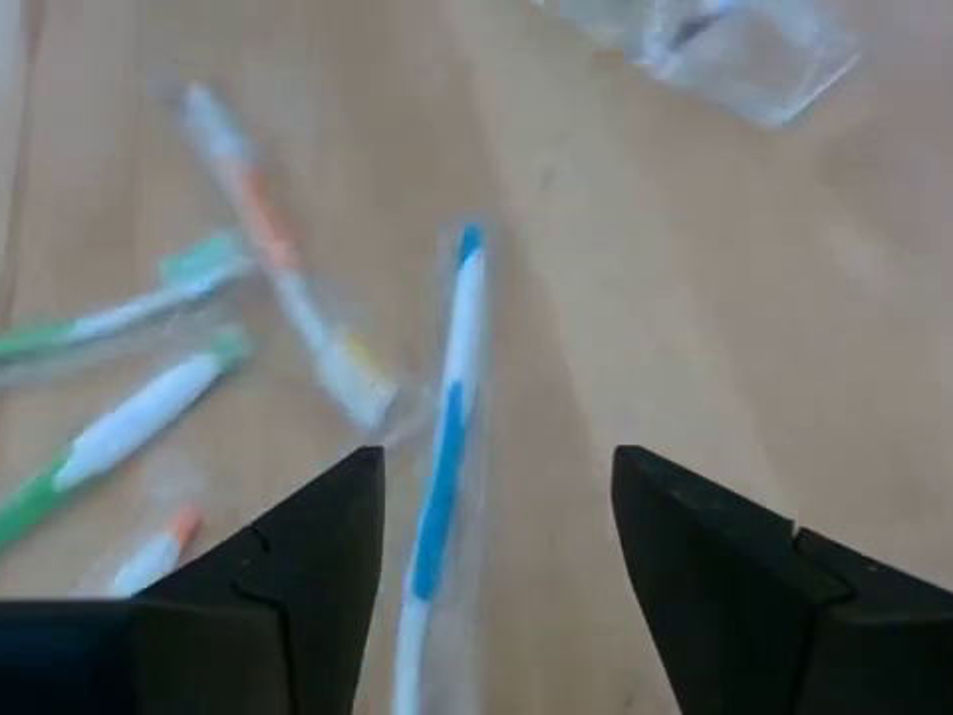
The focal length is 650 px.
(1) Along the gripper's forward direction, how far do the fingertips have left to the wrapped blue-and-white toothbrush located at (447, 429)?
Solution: 8.0 centimeters ahead.
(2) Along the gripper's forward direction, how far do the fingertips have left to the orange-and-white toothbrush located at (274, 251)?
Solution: 13.5 centimeters ahead.
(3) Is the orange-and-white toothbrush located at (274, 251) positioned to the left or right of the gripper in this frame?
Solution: Easy: left.
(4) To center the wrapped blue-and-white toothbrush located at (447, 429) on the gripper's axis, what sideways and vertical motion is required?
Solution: You'd move 0.7 centimeters to the left and 3.2 centimeters down.
